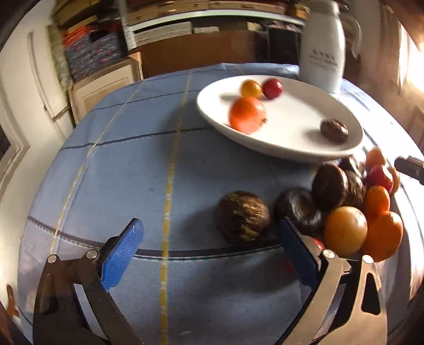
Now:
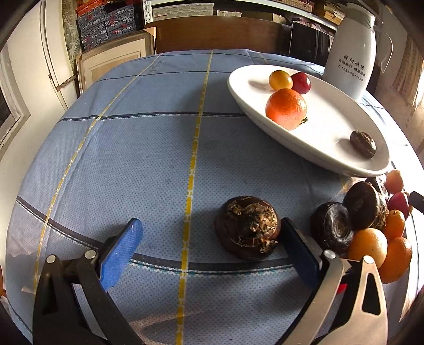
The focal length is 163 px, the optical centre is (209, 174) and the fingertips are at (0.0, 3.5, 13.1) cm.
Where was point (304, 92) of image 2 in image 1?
[277, 95]
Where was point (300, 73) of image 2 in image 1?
[270, 78]
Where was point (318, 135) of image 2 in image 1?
[284, 131]
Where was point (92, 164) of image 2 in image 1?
[92, 183]
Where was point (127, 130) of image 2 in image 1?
[119, 152]
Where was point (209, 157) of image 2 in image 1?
[185, 166]
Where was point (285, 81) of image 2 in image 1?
[254, 89]
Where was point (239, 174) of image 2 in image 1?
[208, 176]
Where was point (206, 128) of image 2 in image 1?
[183, 143]
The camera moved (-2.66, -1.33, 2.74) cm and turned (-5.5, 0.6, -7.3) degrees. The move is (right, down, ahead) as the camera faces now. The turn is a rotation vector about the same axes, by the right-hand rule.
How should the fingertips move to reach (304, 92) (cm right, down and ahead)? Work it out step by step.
Same point in image 1: (277, 95)
Lens distortion: too large to triangulate
Depth by eye ≈ 21.4 cm
Right of the camera ≈ 16.0 cm
Down from the camera ≈ -13.8 cm
From the fingertips = (right, down, depth) − fingertips = (16.0, -13.8, 21.4) − (0.0, 3.5, 13.1) = (16.0, -17.3, 8.3) cm
Would the fingertips close on that exact spot? no
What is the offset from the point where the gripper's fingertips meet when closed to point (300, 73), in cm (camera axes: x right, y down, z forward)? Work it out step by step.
Same point in image 1: (270, 78)
Lens distortion: too large to triangulate
Depth by eye ≈ 19.9 cm
Right of the camera ≈ 14.8 cm
Down from the camera ≈ -16.6 cm
From the fingertips = (right, down, depth) − fingertips = (14.8, -16.6, 19.9) − (0.0, 3.5, 13.1) = (14.8, -20.1, 6.8) cm
Would the fingertips close on that exact spot? no
